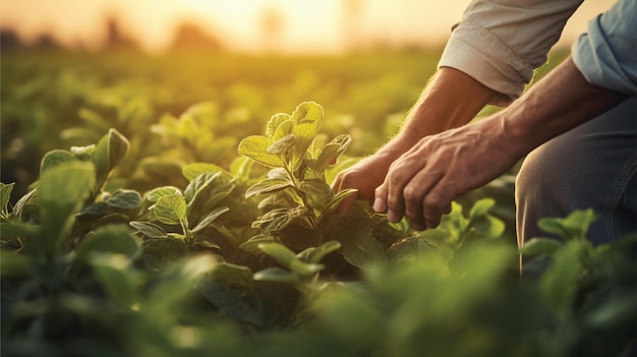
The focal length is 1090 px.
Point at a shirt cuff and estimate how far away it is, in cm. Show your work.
Position in the image: (486, 61)
Edge pixels: (451, 37), (524, 85)
Apparent size = √((524 - 451)² + (85 - 37)²) = 87 px
True size ≈ 12.7 cm
Depth = focal length × true size / apparent size = 1090 × 12.7 / 87 = 159.1 cm
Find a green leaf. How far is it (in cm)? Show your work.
Position in the image: (62, 198)
Edge pixels: (44, 250), (76, 162)
Apparent size = √((76 - 44)² + (250 - 162)²) = 94 px
True size ≈ 8.9 cm
Depth = focal length × true size / apparent size = 1090 × 8.9 / 94 = 103.2 cm
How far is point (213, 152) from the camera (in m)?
1.850
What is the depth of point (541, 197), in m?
1.473
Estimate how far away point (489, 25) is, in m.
1.576
